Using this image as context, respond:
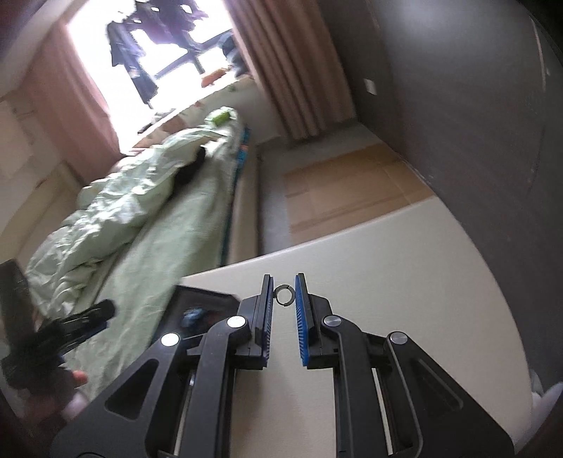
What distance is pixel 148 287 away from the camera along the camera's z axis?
389 mm

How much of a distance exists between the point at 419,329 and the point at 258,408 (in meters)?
0.193

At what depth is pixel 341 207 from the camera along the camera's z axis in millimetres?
989

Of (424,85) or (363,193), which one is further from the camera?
(363,193)

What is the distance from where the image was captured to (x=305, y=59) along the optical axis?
1133mm

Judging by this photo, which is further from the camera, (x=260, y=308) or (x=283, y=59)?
(x=283, y=59)

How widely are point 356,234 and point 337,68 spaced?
1.456m

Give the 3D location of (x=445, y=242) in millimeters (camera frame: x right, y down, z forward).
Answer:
(207, 20, 218)

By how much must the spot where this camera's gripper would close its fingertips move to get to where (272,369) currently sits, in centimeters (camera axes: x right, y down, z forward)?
(-1.2, 12.5, 7.7)

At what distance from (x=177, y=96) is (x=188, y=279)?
2.513 m

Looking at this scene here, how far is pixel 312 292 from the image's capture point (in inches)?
10.18

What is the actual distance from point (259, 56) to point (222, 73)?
90.6 cm

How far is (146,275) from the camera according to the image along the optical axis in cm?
42.4

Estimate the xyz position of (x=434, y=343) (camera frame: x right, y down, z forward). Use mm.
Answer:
(153, 118, 154)

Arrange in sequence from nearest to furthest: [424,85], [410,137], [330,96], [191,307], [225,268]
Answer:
[191,307], [225,268], [424,85], [410,137], [330,96]

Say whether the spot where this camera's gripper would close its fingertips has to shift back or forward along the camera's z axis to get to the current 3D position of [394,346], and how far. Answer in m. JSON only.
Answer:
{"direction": "back", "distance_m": 0.071}

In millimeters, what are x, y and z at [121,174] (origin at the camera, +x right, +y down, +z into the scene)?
(-938, -304, 987)

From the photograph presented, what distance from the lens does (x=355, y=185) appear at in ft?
3.442

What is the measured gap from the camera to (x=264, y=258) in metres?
0.328

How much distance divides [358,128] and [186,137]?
49.78 inches

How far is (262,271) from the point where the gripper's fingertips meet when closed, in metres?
0.187

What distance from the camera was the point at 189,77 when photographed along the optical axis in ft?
6.301

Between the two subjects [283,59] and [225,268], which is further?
[283,59]

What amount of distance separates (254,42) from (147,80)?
1270mm

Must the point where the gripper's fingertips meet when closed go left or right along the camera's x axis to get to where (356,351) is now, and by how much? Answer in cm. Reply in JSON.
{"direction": "right", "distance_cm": 2.3}

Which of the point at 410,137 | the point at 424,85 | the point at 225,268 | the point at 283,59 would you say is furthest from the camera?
the point at 283,59

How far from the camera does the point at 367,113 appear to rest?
125.6 cm
